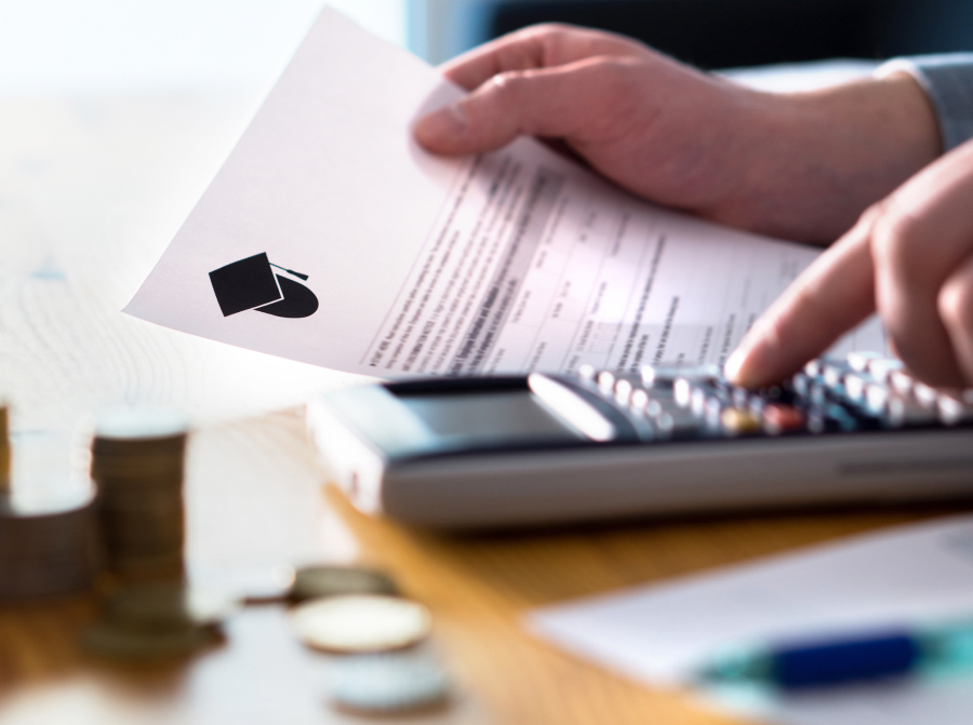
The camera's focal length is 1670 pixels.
Depth reading at the white paper document @ (444, 242)?

21.8 inches.

